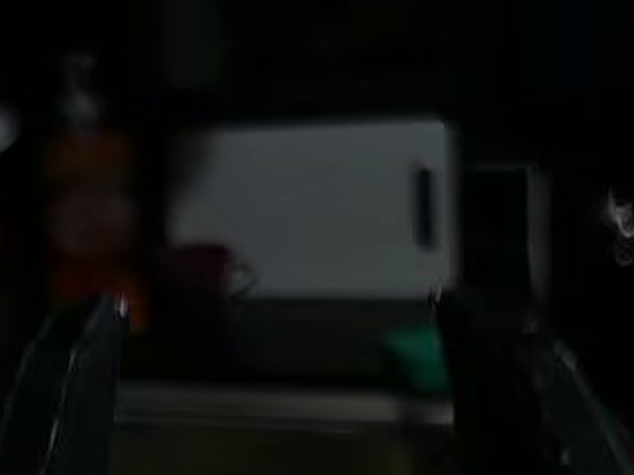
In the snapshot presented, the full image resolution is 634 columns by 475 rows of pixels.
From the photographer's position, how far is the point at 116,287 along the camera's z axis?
71.4cm

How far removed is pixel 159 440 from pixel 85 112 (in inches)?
11.61

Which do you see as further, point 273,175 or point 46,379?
point 273,175

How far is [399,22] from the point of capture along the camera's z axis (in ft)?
2.792

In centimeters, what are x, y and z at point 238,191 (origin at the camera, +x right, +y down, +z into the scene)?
(-8.5, -5.0, 85.1)

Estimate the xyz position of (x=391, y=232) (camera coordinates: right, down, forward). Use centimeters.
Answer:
(7.5, -0.6, 83.0)

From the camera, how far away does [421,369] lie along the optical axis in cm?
60.0

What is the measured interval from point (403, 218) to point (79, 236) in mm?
328

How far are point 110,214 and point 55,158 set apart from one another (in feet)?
0.231

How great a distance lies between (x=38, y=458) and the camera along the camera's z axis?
0.071 meters

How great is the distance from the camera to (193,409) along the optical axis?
62.7 cm

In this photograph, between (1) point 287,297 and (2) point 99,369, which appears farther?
(1) point 287,297

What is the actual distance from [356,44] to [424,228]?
210 mm

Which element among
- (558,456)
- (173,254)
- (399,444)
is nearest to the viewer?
(558,456)

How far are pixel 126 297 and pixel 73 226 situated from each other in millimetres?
81

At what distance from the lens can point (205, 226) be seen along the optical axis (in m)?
0.853

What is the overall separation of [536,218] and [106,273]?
0.438 metres

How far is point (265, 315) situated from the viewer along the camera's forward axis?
786 millimetres

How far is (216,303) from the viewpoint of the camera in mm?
796

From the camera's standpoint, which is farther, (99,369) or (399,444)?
(399,444)

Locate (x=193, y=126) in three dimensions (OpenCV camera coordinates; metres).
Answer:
(-0.136, -0.122, 0.862)

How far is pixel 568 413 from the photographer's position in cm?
8.0

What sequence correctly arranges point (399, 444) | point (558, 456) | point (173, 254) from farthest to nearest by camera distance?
point (173, 254)
point (399, 444)
point (558, 456)
